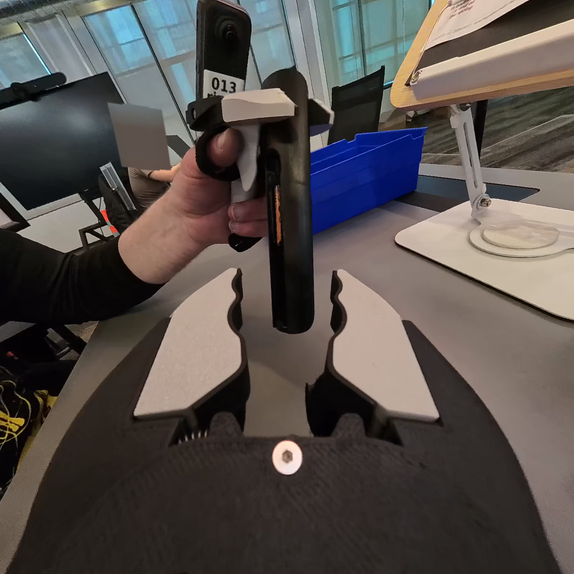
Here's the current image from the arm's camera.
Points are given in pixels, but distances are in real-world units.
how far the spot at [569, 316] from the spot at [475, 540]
Just about 9 in.

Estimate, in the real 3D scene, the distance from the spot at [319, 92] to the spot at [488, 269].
Around 215 in.

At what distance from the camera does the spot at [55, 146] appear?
The spot at [55, 146] sits about 111 in away.

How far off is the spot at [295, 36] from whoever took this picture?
It's 163 in away.

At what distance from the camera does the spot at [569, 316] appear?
It's roughly 7 in from the lens.

